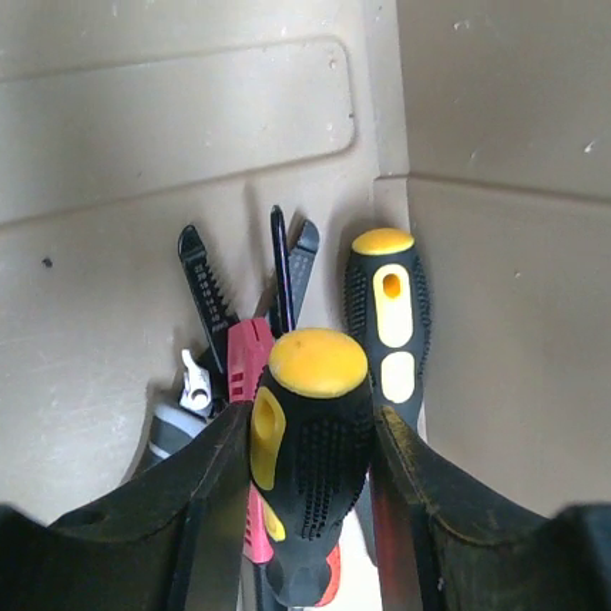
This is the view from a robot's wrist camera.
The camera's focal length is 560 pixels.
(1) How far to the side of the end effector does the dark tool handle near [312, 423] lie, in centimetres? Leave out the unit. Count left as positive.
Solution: -0.1
